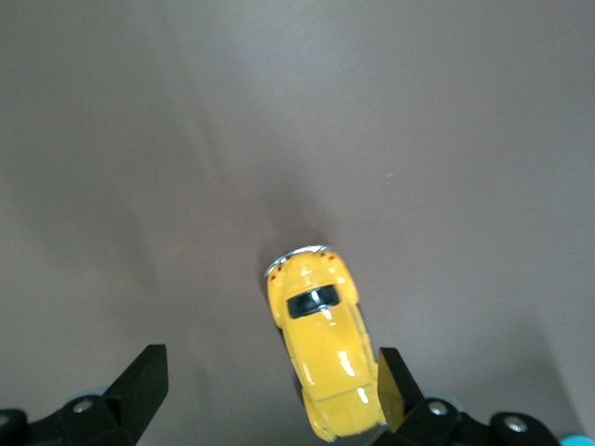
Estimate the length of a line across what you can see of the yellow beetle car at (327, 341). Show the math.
Actual span ≈ 4.1 cm
Edges: (289, 354), (366, 328)
Span in pixels = sqrt((366 - 289)^2 + (354 - 328)^2) = 81 px
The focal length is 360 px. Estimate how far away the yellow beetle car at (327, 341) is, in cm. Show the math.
Depth = focal length * actual span / span in pixels = 360 * 4.1 / 81 = 18.2 cm
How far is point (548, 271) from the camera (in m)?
0.207
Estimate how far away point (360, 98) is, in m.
0.193
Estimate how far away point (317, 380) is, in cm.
17.5
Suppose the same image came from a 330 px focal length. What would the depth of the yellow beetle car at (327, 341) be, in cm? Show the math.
Depth = focal length * actual span / span in pixels = 330 * 4.1 / 81 = 16.7 cm
